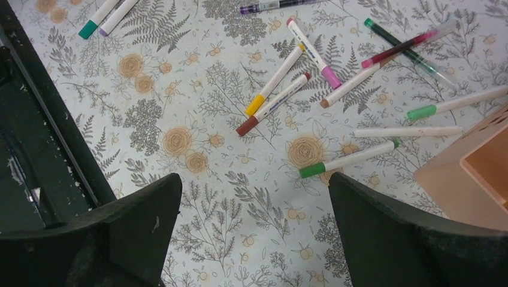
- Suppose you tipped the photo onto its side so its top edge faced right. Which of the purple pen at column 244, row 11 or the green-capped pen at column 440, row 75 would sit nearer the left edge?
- The green-capped pen.
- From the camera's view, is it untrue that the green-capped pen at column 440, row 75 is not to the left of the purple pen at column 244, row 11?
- No.
